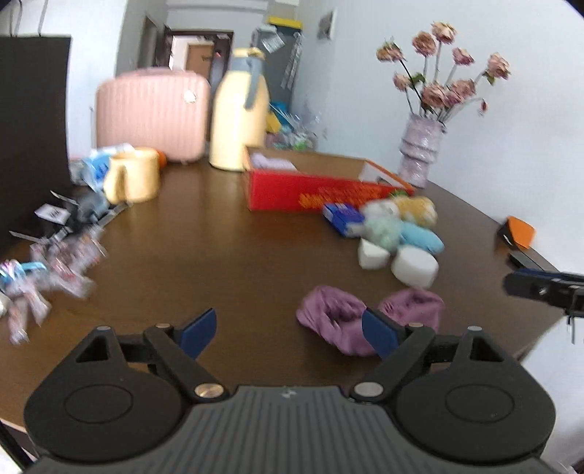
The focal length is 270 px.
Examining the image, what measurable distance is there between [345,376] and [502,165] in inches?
34.79

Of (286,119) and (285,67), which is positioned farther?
(285,67)

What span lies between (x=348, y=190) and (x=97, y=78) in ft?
9.380

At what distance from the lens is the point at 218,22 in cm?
334.9

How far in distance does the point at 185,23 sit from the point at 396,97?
4.209m

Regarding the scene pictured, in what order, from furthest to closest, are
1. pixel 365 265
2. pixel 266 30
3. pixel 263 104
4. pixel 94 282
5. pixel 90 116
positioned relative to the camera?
pixel 266 30 > pixel 90 116 > pixel 263 104 > pixel 365 265 > pixel 94 282

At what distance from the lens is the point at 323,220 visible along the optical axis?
46.4cm

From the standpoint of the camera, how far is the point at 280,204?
0.461 m

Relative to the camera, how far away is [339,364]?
216 millimetres

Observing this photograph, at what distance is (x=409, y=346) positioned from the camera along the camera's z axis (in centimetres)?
7.7

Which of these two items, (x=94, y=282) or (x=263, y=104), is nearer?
(x=94, y=282)

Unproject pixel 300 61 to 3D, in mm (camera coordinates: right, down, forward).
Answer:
(112, -2066, 2610)

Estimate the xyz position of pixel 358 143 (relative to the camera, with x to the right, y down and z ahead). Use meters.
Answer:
(0.432, -0.639, 1.629)

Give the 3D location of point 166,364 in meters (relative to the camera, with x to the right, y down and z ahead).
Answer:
(-0.036, 0.035, 0.067)

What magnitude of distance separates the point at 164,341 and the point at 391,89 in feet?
5.185

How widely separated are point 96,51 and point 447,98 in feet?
9.745

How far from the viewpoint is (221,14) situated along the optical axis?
3263mm

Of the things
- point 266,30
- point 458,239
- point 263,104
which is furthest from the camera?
point 266,30

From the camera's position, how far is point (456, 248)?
1.515 feet

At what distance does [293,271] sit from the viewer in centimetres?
32.5

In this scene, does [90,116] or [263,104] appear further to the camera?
[90,116]

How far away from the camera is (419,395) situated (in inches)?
2.06

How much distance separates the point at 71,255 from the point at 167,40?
474.0 cm
